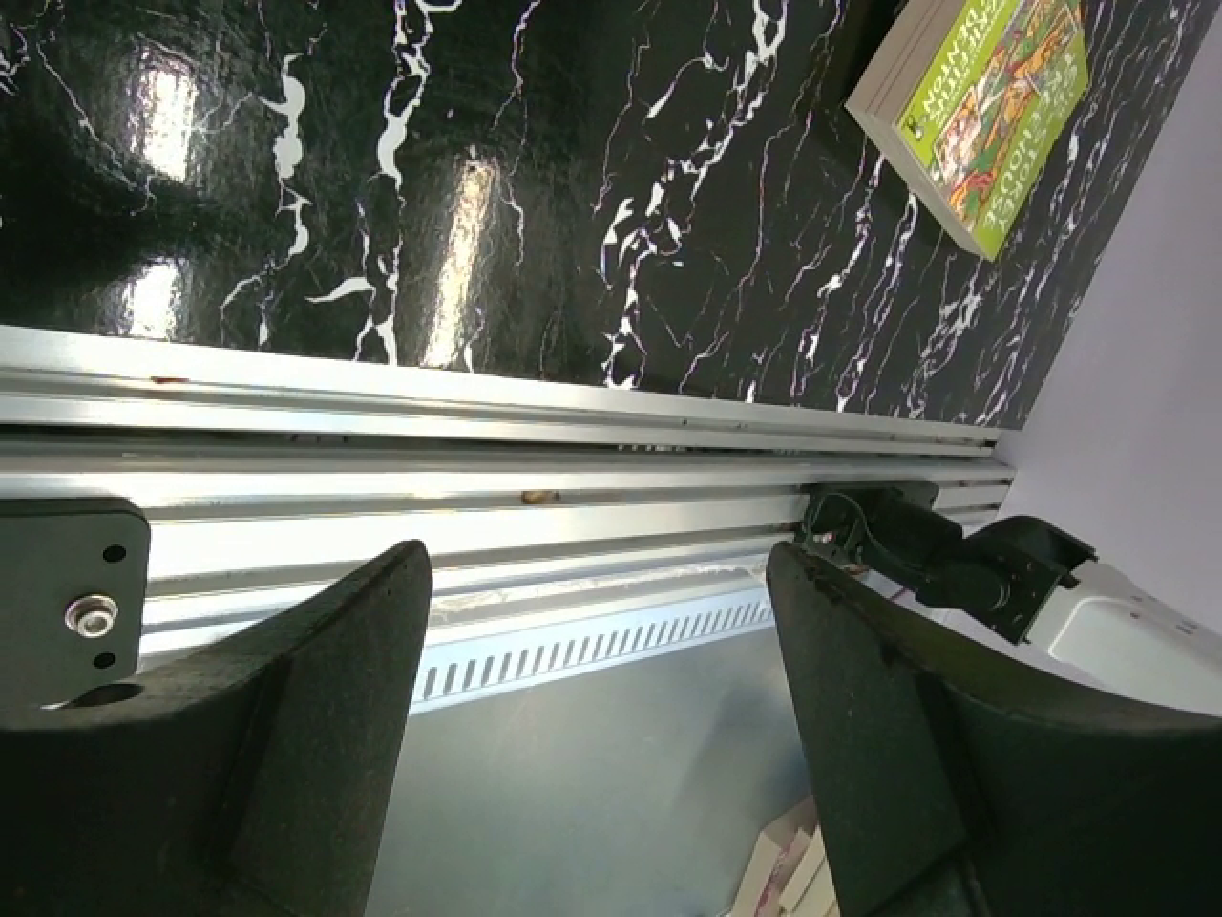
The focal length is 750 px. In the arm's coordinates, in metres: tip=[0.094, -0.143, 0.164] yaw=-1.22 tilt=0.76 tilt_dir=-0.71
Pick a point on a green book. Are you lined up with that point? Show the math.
Green book: at (969, 90)
Where the gripper would land if lowered vertically: (312, 340)
Offset right in the picture ~ 0.351 m
Offset up in the picture ~ 0.072 m
Picture right, in the arm's axes = (cos(yaw), sin(yaw)) = (cos(-1.22), sin(-1.22)) = (0.344, -0.939)
Picture up, in the arm's axes = (-sin(yaw), cos(yaw)) = (0.939, 0.344)
Move = offset right * picture right + offset up * picture up = 0.351 * (0.344, -0.939) + 0.072 * (0.939, 0.344) = (0.188, -0.305) m
Target = tip + move = (0.094, -0.143) + (0.188, -0.305) = (0.282, -0.448) m
Length of the move = sqrt(0.188**2 + (-0.305)**2) = 0.358 m
Lined up (within 0.02 m)? 0.358 >= 0.02, so no
